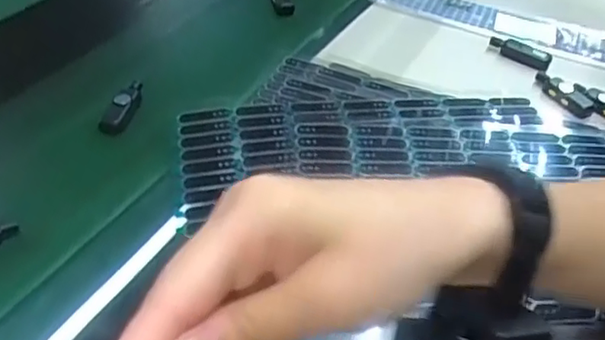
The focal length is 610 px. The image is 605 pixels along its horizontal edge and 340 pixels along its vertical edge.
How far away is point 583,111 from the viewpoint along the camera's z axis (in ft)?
1.65

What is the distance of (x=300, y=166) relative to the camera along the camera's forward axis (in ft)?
1.40

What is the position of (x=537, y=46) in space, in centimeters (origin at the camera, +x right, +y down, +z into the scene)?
(22.5, -11.9, 57.8)

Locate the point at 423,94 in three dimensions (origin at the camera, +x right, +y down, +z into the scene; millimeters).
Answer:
(99, -62, 501)

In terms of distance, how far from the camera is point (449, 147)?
45.3cm

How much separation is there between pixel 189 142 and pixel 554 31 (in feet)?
1.32

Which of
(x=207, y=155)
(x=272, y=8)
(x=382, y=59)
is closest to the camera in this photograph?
(x=207, y=155)

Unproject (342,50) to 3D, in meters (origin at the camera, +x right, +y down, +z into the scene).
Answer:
(0.036, -0.106, 0.544)

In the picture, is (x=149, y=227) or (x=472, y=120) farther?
(x=472, y=120)

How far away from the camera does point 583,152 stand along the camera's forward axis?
1.513 feet

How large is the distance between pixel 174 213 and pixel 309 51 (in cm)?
23.4

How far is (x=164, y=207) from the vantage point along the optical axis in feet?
1.33

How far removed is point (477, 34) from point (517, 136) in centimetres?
16.4

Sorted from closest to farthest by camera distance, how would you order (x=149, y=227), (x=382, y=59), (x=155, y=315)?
1. (x=155, y=315)
2. (x=149, y=227)
3. (x=382, y=59)

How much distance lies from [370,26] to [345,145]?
7.74 inches

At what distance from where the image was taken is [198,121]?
1.521ft

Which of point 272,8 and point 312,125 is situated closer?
point 312,125

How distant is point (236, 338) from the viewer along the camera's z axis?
0.579 feet

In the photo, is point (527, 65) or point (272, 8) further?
point (272, 8)

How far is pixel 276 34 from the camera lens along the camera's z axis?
0.64m

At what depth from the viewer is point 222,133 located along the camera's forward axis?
450mm

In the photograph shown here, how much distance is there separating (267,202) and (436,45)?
45.1cm

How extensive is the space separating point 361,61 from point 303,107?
0.314 ft
